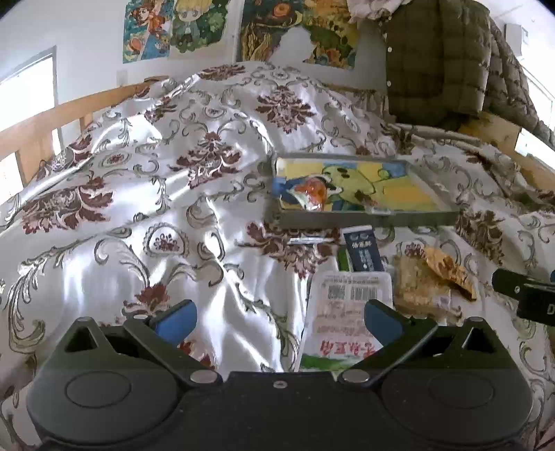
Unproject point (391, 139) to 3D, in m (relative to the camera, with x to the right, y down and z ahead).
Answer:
(0.327, -0.296, 0.683)

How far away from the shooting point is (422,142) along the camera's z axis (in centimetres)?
65.5

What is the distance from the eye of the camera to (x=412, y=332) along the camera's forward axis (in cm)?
7.9

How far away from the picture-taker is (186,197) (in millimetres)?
430

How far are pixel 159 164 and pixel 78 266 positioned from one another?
0.341 meters

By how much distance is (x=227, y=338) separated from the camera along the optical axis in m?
0.237

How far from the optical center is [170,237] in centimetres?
33.4

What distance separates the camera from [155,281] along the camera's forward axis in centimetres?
26.0

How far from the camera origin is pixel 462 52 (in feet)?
1.575

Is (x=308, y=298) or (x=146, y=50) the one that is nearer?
(x=308, y=298)

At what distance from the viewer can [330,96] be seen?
69.3 cm

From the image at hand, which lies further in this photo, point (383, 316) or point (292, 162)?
point (292, 162)

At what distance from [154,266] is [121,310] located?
6.4cm

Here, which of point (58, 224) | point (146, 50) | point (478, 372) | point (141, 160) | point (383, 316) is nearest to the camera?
point (478, 372)

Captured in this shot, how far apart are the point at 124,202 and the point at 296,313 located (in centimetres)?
29.9

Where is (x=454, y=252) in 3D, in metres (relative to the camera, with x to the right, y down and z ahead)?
(0.291, 0.022, 0.364)

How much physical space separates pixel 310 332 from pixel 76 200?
369mm

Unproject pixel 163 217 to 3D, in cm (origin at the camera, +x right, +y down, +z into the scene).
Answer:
(-17.1, -3.3, 35.3)

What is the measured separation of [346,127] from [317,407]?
0.712 m

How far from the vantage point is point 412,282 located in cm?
29.9

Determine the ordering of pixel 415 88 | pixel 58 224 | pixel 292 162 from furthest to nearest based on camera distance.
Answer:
pixel 415 88 → pixel 292 162 → pixel 58 224

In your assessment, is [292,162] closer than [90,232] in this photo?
No

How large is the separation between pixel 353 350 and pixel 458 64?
838 millimetres
